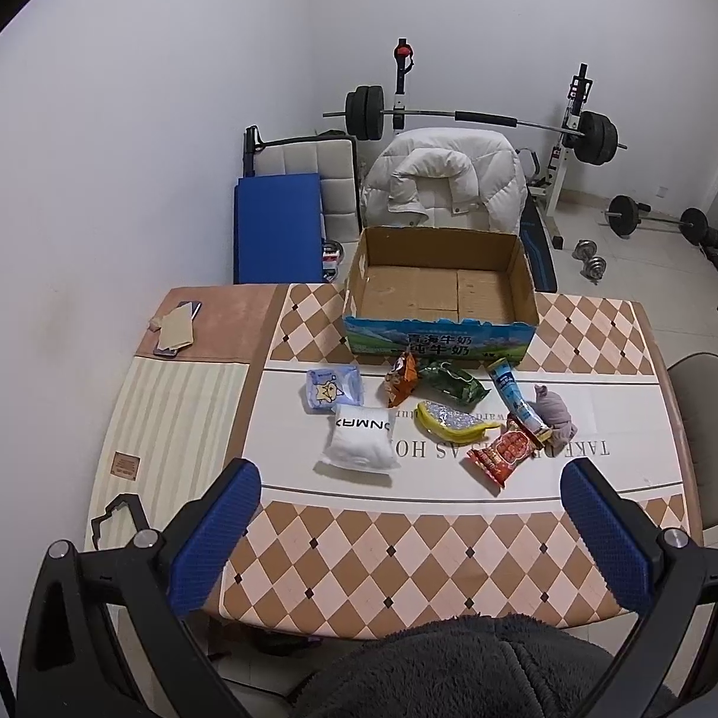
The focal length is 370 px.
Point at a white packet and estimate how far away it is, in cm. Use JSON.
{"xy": [360, 446], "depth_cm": 51.5}
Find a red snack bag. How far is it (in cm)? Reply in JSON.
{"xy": [505, 452], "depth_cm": 53.4}
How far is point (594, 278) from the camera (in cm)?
178.8
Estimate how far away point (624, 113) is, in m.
1.625
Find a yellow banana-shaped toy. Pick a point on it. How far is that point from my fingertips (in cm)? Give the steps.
Where the fingertips would meet: pixel (409, 447), depth ≈ 13.1 cm
Yellow banana-shaped toy: pixel (455, 423), depth ≈ 56.2 cm
Ahead = object depth - fingertip depth = 56.2 - 13.1 = 43.1 cm
Right of the fingertips ≈ 7.2 cm
Down from the fingertips ≈ 7.7 cm
Distance = √(ahead² + right² + down²) = √(43.1² + 7.2² + 7.7²) = 44.4 cm
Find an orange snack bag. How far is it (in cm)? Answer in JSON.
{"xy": [401, 378], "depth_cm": 58.3}
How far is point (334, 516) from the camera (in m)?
0.500
